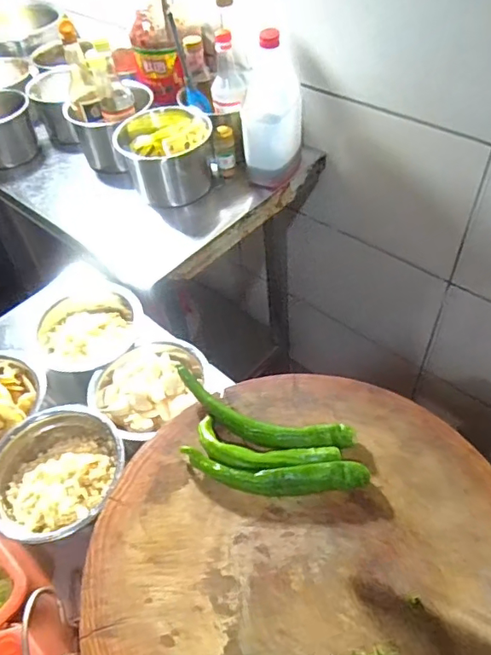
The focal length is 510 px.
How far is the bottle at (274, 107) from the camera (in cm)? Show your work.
Opposite edges: (271, 27), (270, 187)
True size ~ 28.8 cm
Size in pixels = sqrt((271 - 270)**2 + (187 - 27)**2) = 160 px
Distance = focal length * true size / size in pixels = 510 * 28.8 / 160 = 91.8 cm
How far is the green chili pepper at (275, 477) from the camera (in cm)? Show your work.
Opposite edges: (190, 465), (369, 481)
True size ~ 17.9 cm
Size in pixels = sqrt((369 - 190)**2 + (481 - 465)**2) = 180 px
Distance = focal length * true size / size in pixels = 510 * 17.9 / 180 = 50.7 cm
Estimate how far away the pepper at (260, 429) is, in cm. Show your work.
Opposite edges: (179, 374), (354, 438)
True size ~ 19.8 cm
Size in pixels = sqrt((354 - 179)**2 + (438 - 374)**2) = 186 px
Distance = focal length * true size / size in pixels = 510 * 19.8 / 186 = 54.3 cm
